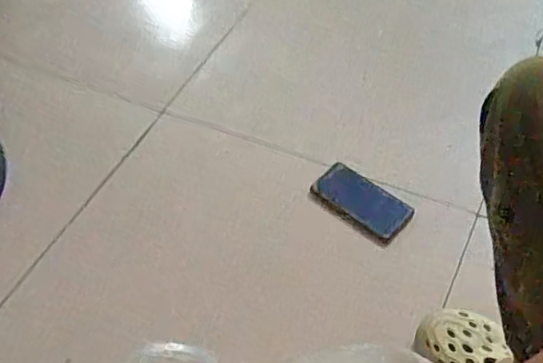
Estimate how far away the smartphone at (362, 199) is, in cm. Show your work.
Edges: (321, 175), (403, 229)
True size across the line of sight ≈ 16.3 cm
Size in the image = √((403 - 321)² + (229 - 175)²) = 98 px
Focal length ≈ 610 px
Depth = focal length × true size / size in the image = 610 × 16.3 / 98 = 101.5 cm
